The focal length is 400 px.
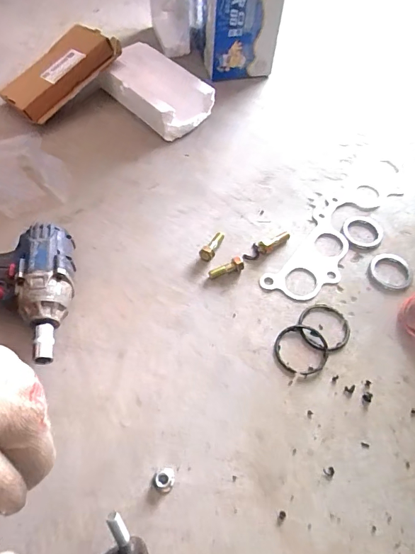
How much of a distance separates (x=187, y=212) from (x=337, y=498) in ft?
1.312

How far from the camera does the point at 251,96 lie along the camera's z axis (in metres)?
0.754

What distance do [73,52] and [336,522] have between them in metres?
0.781

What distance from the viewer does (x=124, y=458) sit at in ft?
1.322

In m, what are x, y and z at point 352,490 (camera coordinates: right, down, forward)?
(0.141, 0.208, 0.391)

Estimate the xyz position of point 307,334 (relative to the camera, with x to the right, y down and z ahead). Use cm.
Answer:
(12.0, 6.8, 47.9)

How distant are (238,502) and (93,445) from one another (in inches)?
6.06

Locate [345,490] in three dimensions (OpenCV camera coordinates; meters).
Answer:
(0.135, 0.208, 0.390)

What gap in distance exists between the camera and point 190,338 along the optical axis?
18.59 inches

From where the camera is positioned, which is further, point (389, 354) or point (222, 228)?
point (222, 228)

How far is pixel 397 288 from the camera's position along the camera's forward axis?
1.729ft

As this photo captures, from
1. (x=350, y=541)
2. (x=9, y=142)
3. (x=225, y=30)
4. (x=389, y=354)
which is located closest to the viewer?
(x=350, y=541)

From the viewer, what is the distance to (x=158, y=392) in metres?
0.436

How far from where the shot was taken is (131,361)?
45.5cm

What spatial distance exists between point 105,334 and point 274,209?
12.00 inches

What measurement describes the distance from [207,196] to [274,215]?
106 mm

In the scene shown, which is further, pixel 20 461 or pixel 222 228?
pixel 222 228

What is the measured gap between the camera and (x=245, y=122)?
2.345 ft

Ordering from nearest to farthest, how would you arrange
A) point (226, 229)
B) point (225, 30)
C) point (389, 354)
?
point (389, 354), point (226, 229), point (225, 30)

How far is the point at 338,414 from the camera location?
432mm

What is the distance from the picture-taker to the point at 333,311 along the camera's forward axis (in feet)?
1.643
